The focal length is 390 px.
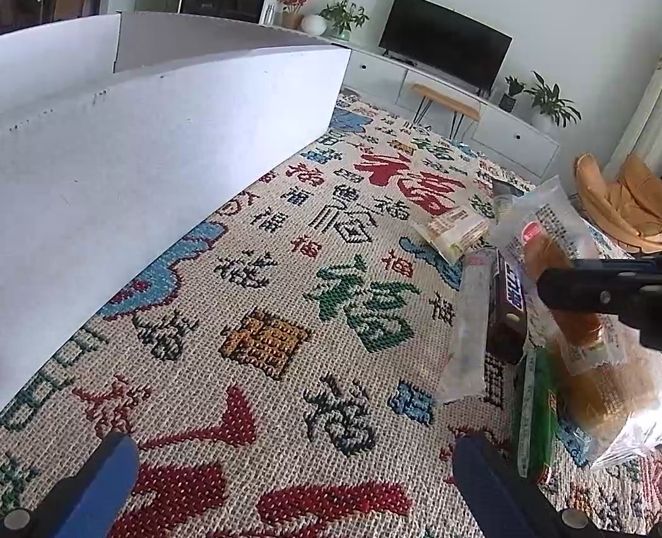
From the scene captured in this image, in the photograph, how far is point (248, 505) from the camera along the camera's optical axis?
115 millimetres

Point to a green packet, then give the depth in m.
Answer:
(537, 423), 0.157 m

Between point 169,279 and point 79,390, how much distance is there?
75 millimetres

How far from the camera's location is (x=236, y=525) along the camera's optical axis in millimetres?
108

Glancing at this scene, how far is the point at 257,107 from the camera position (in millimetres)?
224

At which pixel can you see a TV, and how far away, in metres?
[445, 46], 2.422 metres

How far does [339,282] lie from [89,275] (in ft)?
0.44

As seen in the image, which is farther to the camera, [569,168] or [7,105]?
[569,168]

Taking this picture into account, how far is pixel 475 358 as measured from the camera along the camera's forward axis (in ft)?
0.61

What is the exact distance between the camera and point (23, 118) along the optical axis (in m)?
0.08

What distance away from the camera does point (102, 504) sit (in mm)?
68

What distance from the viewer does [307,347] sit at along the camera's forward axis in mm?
178

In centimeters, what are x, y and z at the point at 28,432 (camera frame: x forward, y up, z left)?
(10.3, -5.8, 11.3)

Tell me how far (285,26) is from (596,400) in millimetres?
3238

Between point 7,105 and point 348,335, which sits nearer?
point 348,335

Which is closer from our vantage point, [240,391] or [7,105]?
[240,391]

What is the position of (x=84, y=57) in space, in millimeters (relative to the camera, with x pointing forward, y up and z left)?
(355, 275, 286)

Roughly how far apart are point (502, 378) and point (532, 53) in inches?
116.36

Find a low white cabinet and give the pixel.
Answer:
(503,114)

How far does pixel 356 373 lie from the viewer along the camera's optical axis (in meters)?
0.17
